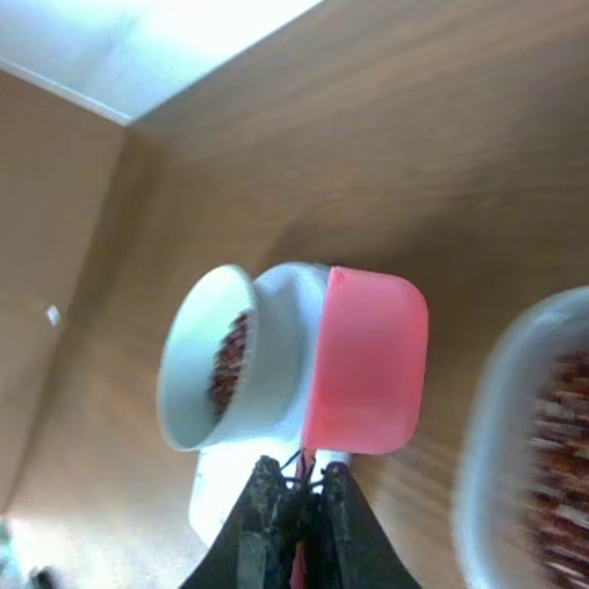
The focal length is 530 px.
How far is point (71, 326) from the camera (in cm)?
99.9
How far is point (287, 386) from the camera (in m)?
0.323
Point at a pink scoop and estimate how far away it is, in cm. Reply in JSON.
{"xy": [370, 360], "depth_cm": 10.5}
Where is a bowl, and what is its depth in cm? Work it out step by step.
Location: (224, 295)
Opposite edges: (228, 265), (228, 440)
Span in the image = 440 - 265 = 175 px
Physical span ~ 11.3 cm
Distance from the camera = focal length * physical span / span in the image = 530 * 11.3 / 175 = 34.2 cm
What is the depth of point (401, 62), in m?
0.414
